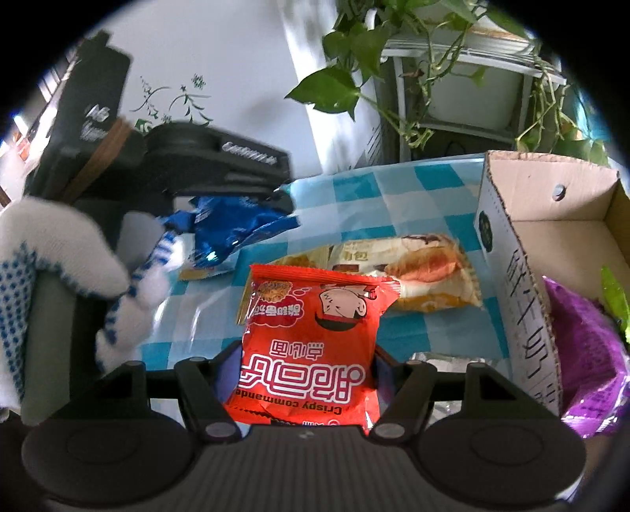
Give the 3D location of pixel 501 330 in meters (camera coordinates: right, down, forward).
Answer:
(0.154, 0.048, 0.190)

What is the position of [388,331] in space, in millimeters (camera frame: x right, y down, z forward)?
(64, 48, 218)

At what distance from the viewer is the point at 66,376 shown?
0.08 m

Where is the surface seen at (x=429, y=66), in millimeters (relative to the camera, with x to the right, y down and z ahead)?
(125, -204, 225)

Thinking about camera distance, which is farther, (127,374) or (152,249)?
(152,249)

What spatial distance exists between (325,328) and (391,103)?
0.55 meters

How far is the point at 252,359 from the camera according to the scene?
0.389 feet

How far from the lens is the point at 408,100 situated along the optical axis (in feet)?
1.58

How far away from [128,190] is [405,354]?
0.685ft

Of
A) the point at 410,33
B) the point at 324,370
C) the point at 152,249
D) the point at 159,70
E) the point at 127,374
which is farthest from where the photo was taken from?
the point at 159,70

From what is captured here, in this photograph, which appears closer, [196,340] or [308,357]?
[308,357]

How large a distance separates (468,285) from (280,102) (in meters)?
0.29

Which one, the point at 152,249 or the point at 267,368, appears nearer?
the point at 267,368

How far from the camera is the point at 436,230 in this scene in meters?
0.28

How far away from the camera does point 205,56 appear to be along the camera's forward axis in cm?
28.5

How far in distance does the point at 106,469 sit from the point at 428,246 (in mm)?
221

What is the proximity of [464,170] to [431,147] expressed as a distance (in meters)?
0.43

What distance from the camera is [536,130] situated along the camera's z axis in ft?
0.73

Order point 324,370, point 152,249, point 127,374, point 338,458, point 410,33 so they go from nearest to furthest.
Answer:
1. point 338,458
2. point 127,374
3. point 324,370
4. point 152,249
5. point 410,33

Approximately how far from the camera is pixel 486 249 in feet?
0.75

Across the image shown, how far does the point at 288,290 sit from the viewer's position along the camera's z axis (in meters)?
0.14

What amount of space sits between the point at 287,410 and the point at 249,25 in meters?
0.35

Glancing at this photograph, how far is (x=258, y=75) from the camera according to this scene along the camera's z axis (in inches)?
11.44
